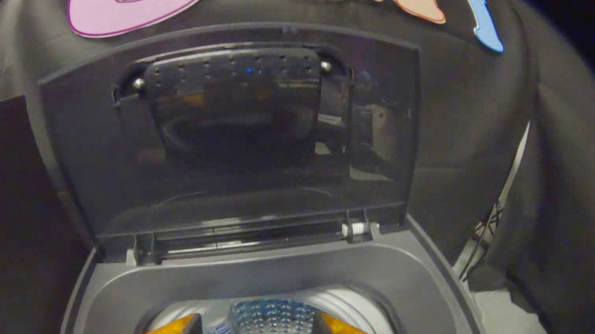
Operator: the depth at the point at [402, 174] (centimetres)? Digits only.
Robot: 27.0
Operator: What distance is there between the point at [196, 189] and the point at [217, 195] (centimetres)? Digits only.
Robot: 2.1
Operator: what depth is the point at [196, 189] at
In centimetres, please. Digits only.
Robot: 22.3
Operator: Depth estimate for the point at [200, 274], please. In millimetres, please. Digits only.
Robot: 218
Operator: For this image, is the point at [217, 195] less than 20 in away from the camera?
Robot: yes
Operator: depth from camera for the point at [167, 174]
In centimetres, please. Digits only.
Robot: 20.9
